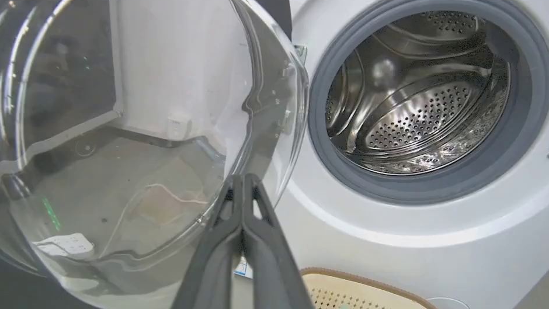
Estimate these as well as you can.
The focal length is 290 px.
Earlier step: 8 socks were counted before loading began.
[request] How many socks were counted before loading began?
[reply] 8 socks
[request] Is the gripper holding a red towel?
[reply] No, the gripper isn't holding a red towel.
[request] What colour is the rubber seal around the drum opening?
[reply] Grey
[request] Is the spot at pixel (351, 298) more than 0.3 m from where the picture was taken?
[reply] yes
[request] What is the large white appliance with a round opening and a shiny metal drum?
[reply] A washing machine
